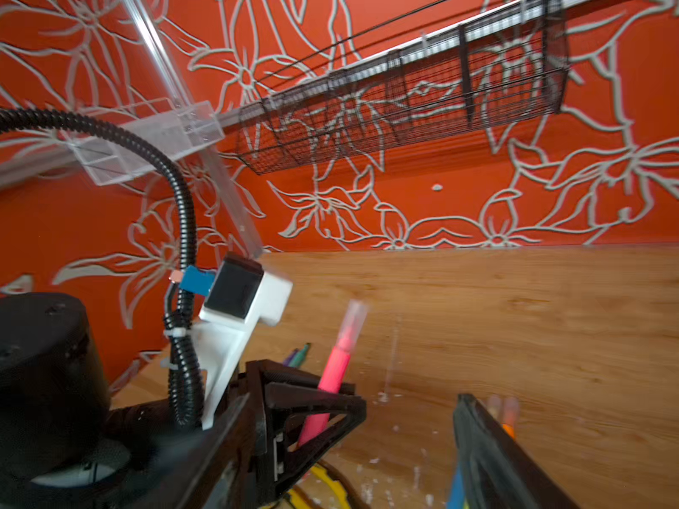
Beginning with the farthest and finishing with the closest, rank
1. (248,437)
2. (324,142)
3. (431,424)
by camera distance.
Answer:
(324,142), (431,424), (248,437)

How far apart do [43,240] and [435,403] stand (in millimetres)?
750

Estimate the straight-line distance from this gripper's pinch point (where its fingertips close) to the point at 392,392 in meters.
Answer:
0.360

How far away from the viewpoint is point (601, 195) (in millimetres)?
490

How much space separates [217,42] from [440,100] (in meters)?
0.532

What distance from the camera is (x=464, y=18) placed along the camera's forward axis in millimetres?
441

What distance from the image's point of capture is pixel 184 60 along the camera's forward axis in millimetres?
731

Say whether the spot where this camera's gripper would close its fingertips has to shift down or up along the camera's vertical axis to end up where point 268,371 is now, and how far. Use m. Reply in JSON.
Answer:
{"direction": "down", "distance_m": 0.034}

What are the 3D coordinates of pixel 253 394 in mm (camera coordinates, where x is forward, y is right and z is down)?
(189, -55, 84)

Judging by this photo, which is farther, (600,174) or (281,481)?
(600,174)

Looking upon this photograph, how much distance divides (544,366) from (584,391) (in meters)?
0.047

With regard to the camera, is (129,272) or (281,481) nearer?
(281,481)

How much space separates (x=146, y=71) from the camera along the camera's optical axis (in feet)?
2.371

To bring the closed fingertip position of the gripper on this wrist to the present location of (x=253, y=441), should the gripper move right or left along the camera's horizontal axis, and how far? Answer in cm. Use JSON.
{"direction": "left", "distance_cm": 3.2}

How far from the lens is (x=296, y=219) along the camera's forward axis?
865mm

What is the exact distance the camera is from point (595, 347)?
368mm

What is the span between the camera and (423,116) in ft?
1.799

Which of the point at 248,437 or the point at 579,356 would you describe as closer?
the point at 248,437

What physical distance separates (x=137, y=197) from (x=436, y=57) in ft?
2.359

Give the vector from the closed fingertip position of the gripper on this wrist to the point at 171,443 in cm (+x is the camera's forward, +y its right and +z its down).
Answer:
(7.4, -9.9, 5.3)

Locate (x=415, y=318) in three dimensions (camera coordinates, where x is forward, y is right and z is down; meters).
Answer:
(0.519, 0.140, 0.109)

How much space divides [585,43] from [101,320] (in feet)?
3.328

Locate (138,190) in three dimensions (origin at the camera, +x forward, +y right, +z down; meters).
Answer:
(0.710, -0.483, -0.145)

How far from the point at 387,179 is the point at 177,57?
24.02 inches

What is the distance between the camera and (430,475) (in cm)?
32.3

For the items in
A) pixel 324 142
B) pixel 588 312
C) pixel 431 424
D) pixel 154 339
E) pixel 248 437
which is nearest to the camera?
pixel 248 437

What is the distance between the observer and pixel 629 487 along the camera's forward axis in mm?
261
